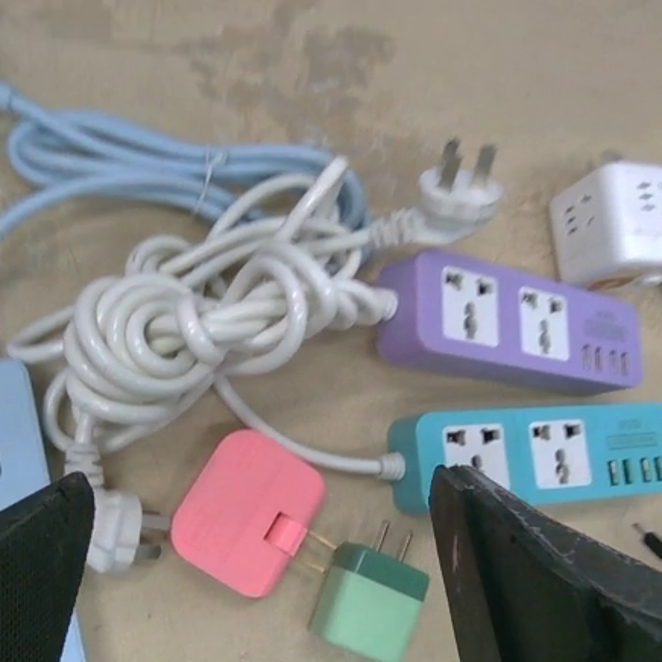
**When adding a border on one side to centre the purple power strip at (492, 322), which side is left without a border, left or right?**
left

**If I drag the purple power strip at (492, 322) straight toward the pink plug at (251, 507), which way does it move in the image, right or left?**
left

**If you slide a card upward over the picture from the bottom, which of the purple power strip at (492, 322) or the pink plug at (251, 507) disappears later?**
the purple power strip

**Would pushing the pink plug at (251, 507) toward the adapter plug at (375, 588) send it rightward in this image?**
yes

